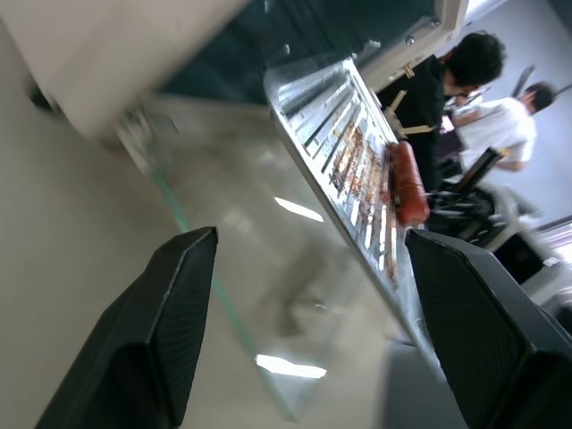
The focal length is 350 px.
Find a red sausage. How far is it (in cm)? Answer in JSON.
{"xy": [407, 188], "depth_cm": 23.5}
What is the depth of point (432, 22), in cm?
31.5
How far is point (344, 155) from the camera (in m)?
0.179
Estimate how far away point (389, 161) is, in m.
0.259
